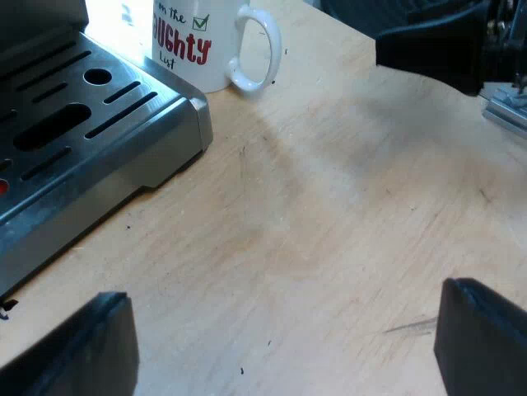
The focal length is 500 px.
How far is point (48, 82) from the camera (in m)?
0.341
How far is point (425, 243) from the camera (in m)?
0.403
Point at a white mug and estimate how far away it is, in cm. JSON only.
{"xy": [198, 33], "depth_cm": 40.9}
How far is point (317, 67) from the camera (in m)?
0.527
